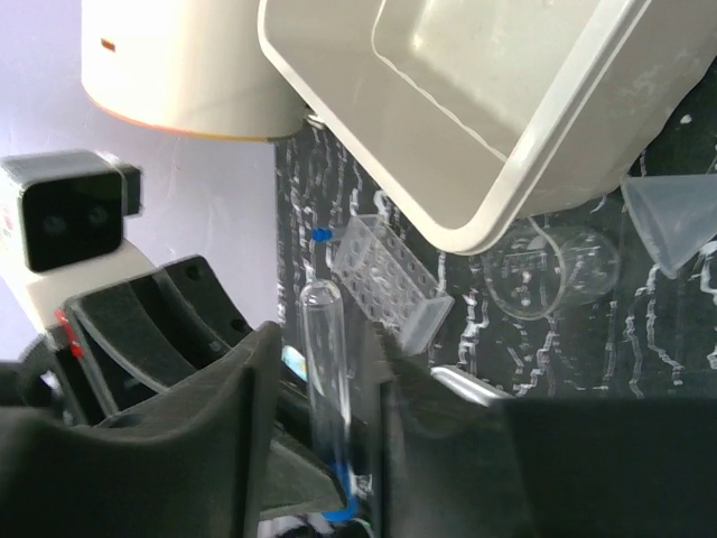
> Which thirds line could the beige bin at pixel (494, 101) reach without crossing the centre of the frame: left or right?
right
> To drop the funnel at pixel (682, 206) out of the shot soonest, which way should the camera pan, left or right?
left
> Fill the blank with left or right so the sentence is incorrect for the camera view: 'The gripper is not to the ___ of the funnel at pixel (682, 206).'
left
